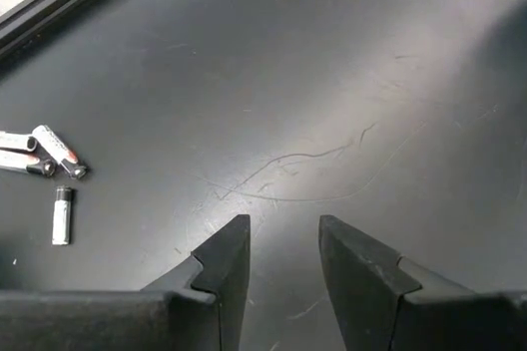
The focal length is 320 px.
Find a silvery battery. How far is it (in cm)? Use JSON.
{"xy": [64, 191], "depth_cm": 25.8}
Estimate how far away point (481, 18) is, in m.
0.304
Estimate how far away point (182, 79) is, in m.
0.291
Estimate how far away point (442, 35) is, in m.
0.299
